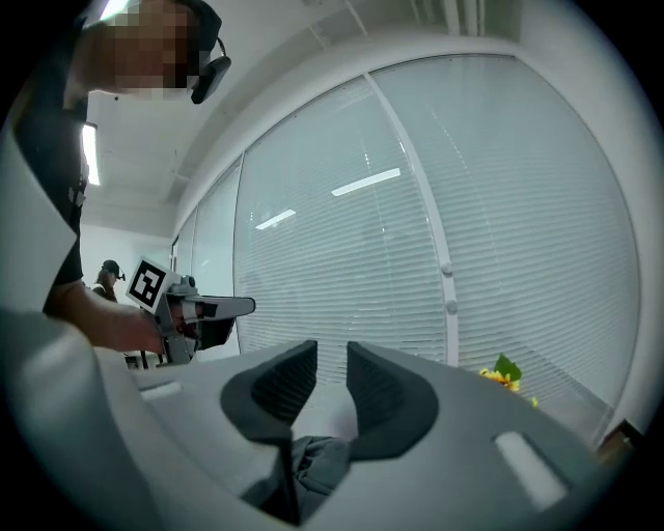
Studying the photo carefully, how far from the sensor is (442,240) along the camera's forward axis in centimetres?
41.4

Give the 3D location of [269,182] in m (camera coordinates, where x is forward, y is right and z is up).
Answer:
(0.841, -0.383, 0.503)

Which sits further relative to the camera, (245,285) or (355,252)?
(245,285)

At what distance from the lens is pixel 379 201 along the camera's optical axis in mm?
534

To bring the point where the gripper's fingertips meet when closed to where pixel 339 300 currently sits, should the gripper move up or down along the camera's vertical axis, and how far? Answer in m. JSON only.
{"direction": "down", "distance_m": 0.077}

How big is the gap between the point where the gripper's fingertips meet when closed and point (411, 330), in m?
0.460

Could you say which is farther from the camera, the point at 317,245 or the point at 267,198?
the point at 267,198

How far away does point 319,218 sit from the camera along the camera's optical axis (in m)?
0.648

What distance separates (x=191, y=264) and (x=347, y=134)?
2009mm

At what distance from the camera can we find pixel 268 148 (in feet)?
2.961

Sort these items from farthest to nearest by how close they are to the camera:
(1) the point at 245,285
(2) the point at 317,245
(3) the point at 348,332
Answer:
(1) the point at 245,285
(2) the point at 317,245
(3) the point at 348,332

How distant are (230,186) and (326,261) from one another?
1.179 m

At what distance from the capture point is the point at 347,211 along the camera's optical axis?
0.591 meters

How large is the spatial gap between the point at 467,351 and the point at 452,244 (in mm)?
331

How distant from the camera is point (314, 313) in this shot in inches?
24.38

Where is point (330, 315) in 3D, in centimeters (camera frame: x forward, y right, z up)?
(58.7, -1.0, -19.5)

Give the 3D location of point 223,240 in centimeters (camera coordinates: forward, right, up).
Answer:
(104.8, -83.4, 19.4)

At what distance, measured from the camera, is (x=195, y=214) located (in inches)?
62.10

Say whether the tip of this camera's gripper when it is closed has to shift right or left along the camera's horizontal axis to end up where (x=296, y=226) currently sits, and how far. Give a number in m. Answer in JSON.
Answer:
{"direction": "left", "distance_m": 0.163}

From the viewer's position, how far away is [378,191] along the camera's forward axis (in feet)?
1.761

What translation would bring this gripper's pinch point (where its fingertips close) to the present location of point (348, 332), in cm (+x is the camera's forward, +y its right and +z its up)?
(44.4, 6.3, -19.5)

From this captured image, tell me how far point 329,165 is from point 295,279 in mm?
544

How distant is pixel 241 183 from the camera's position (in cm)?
101.4

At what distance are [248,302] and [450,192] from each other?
61.9 cm

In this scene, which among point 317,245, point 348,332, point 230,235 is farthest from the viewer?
point 230,235

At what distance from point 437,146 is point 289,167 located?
28.14 inches

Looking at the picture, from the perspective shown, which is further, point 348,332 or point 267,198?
point 267,198
